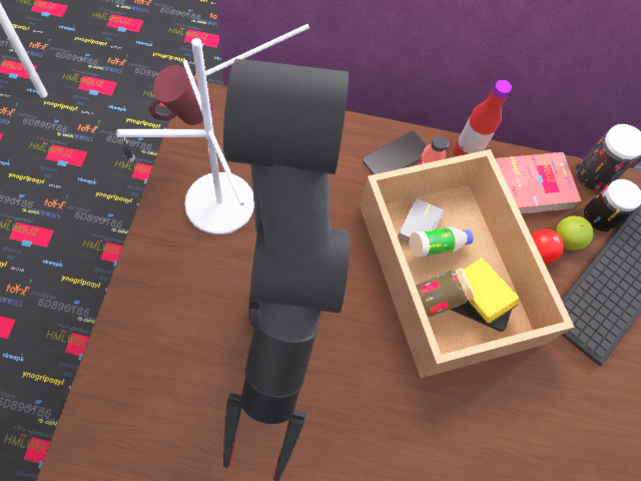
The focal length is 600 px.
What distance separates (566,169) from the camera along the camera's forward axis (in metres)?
1.33

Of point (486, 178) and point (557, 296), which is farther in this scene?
point (486, 178)

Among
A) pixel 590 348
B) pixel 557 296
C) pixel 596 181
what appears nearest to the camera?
pixel 557 296

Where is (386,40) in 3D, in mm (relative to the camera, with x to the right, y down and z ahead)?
(169, -517, 1568)

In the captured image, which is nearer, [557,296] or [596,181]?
[557,296]

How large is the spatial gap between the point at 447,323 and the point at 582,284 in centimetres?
29.0

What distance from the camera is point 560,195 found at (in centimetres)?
130.1

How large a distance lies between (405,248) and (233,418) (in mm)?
634

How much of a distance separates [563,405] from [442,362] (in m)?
0.29

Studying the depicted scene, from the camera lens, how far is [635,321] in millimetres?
1233

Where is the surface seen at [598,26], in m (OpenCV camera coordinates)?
(0.633, -0.488, 1.412)

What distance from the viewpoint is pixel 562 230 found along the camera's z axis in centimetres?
125.0

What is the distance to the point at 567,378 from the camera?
1173 millimetres

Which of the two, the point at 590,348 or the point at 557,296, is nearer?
the point at 557,296

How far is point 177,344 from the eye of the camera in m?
1.13

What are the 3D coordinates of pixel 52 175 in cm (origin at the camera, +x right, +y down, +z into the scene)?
(-88.7, -21.4, 194.8)

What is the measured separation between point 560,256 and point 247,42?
0.99 m

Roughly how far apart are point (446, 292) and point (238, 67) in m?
0.74

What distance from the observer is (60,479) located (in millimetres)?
1019

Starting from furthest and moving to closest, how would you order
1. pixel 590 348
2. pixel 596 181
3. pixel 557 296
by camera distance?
1. pixel 596 181
2. pixel 590 348
3. pixel 557 296

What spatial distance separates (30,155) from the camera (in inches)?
77.64

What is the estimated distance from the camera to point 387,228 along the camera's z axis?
44.82 inches

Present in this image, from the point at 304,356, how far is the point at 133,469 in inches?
22.02
